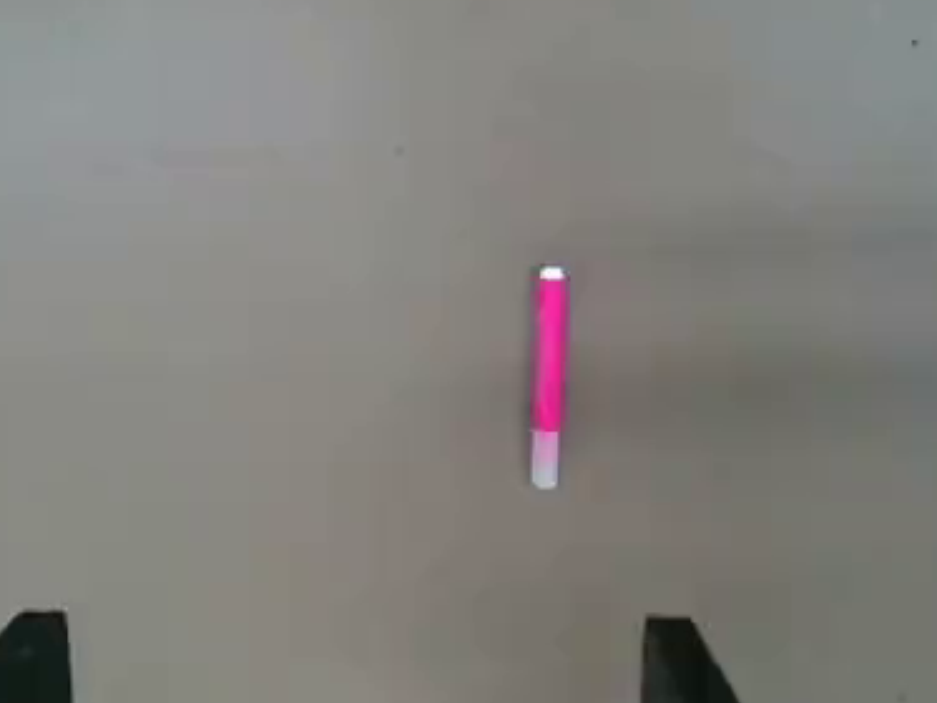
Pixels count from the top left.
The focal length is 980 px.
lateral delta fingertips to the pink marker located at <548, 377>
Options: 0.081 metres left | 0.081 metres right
0.081 metres right
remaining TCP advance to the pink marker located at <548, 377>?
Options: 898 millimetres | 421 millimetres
421 millimetres
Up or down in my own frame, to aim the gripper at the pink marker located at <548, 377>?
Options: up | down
down
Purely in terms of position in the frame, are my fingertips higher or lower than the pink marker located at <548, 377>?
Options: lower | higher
lower
